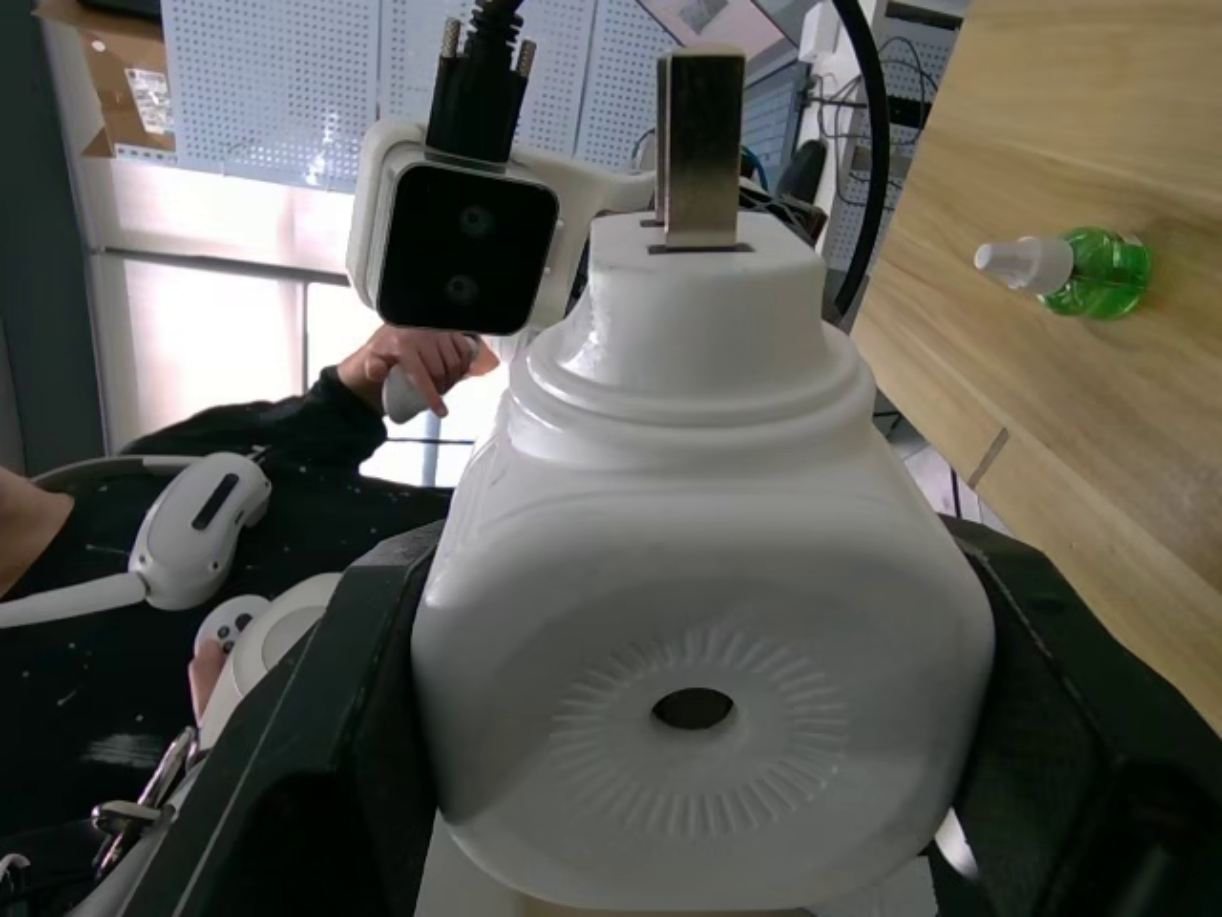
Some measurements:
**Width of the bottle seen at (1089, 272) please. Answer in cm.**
The bottle seen at (1089, 272): about 4 cm.

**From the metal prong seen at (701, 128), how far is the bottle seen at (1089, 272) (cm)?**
approx 40 cm

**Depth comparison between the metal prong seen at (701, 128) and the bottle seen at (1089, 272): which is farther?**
The bottle, it's more distant.

